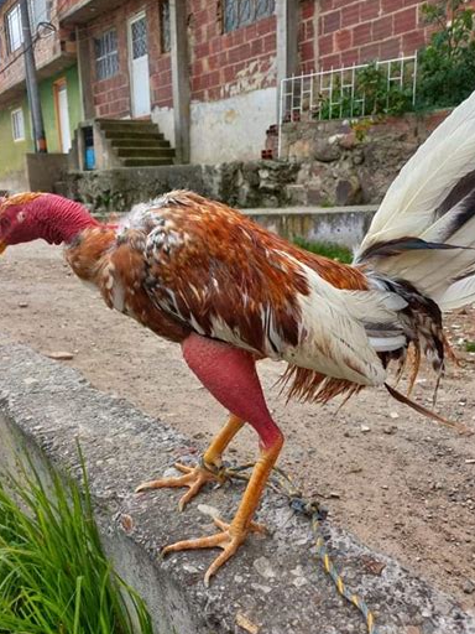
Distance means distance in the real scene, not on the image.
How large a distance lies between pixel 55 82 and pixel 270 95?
11255mm

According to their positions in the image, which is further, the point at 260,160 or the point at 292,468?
the point at 260,160

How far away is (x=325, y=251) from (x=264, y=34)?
16.8ft

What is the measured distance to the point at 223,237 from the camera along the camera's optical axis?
4.27ft

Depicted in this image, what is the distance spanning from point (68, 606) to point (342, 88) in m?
7.70

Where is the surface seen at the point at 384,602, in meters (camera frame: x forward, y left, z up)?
(1.14, -0.30, -0.59)

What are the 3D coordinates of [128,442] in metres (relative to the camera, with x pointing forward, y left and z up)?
(1.91, 0.39, -0.45)

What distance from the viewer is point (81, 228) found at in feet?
4.78

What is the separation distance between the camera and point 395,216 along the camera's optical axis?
1.45 metres

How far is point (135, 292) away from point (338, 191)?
655 cm

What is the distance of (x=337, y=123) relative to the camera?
735 cm

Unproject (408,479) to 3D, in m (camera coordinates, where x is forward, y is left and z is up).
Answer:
(2.46, -0.77, -0.74)

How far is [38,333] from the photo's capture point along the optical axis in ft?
15.3

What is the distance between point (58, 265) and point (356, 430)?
6.07m

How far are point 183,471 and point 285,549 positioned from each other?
1.57 ft

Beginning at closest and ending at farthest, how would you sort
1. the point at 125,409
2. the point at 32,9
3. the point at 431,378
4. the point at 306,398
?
the point at 306,398, the point at 125,409, the point at 431,378, the point at 32,9

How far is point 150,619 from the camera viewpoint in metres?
1.42

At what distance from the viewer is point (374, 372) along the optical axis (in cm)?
135

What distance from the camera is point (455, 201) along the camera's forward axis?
1.34 metres

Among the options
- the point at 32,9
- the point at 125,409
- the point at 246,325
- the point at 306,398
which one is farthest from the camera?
the point at 32,9

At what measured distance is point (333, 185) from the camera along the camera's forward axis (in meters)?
7.55

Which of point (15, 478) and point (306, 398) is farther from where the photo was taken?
point (15, 478)

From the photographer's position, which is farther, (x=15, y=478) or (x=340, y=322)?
(x=15, y=478)
